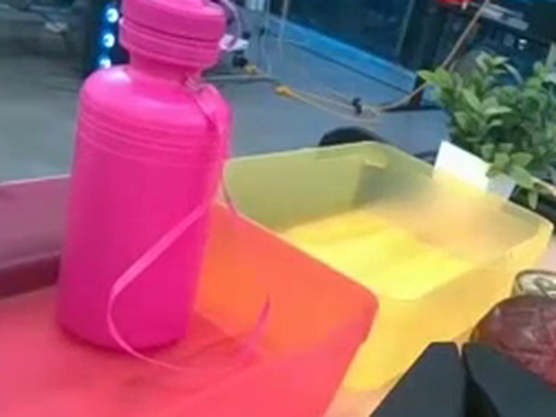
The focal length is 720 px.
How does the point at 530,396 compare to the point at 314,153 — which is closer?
the point at 530,396

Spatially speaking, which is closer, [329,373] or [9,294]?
[329,373]

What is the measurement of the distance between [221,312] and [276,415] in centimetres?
11.5

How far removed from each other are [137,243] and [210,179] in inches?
1.85

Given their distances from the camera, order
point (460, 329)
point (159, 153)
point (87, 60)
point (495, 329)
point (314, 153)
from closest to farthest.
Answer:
point (159, 153) → point (495, 329) → point (460, 329) → point (314, 153) → point (87, 60)

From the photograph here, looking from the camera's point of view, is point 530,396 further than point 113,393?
No

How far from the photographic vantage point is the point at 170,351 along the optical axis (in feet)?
1.326

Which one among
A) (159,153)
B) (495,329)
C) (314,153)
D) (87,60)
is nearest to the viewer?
(159,153)

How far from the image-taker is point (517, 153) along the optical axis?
666 mm

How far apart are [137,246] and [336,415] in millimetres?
136

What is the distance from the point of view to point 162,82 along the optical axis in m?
0.352

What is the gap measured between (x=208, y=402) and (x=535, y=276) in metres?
0.315

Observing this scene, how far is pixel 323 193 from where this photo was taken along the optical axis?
609 mm

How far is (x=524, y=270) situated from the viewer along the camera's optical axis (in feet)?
1.715

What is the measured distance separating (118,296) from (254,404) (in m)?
0.105

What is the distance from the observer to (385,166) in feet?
2.119

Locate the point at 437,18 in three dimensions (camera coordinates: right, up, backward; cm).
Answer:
(106.0, 125.2, -467.6)

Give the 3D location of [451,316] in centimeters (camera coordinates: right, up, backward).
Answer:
(10.8, -6.8, -43.5)

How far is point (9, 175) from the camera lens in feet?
8.411

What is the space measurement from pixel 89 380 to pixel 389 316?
0.154 meters

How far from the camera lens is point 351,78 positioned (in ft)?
16.289

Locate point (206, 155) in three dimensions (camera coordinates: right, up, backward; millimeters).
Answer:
(-33, 25, -356)

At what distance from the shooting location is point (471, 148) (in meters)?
0.685
